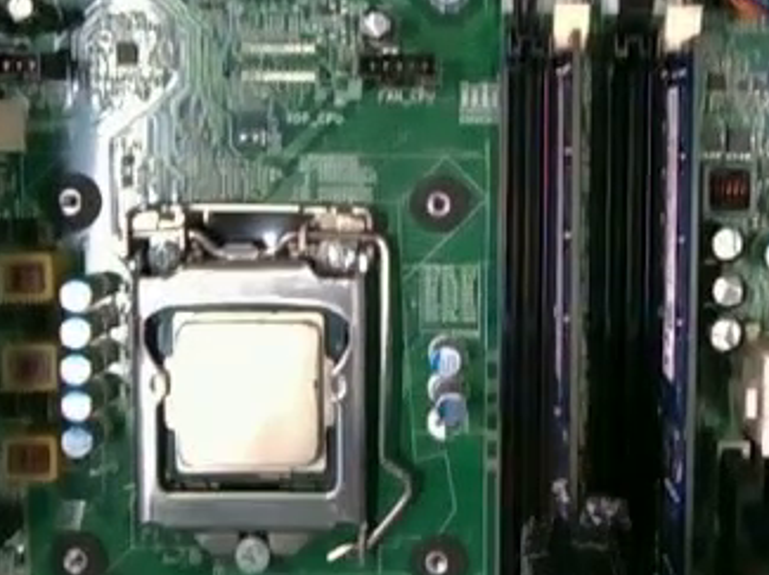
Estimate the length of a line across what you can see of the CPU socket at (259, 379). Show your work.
True size ≈ 6.5 cm
Edges: (259, 207), (259, 528)
Size in the image = 528 - 207 = 321 px
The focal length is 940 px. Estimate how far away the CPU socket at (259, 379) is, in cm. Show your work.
Distance from the camera = focal length × true size / size in the image = 940 × 6.5 / 321 = 19.0 cm
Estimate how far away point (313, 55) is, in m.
0.191
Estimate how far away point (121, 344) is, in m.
0.190
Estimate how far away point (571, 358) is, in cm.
18.8
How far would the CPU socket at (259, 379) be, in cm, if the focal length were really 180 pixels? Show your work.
Distance from the camera = focal length × true size / size in the image = 180 × 6.5 / 321 = 3.6 cm
